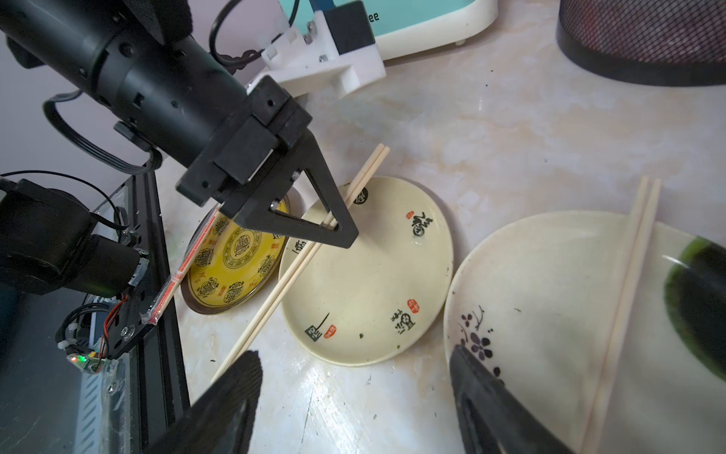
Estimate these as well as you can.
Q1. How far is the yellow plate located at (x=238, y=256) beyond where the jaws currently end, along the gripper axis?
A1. Roughly 179 mm.

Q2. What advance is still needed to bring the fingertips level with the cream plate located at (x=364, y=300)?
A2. Roughly 95 mm.

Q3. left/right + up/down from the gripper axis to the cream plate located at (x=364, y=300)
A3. Right by 7 mm, down by 60 mm.

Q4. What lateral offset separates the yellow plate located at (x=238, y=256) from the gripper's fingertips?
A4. Left by 135 mm.

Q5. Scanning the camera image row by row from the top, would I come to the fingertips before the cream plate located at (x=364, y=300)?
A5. No.

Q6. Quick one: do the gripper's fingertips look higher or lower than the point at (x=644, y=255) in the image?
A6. Lower.

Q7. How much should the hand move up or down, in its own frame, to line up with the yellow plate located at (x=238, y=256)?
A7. Down by 78 mm.

